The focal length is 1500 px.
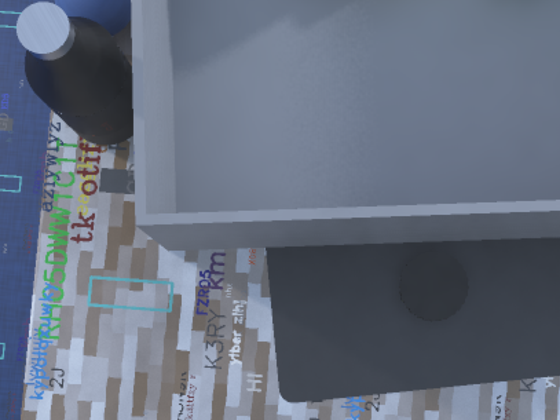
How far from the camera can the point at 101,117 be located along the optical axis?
38.85 inches

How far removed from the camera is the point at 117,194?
1079 mm

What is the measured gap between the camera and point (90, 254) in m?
1.075

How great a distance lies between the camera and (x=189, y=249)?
1070 mm

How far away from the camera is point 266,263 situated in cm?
106.9

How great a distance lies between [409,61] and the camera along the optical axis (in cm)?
107.9
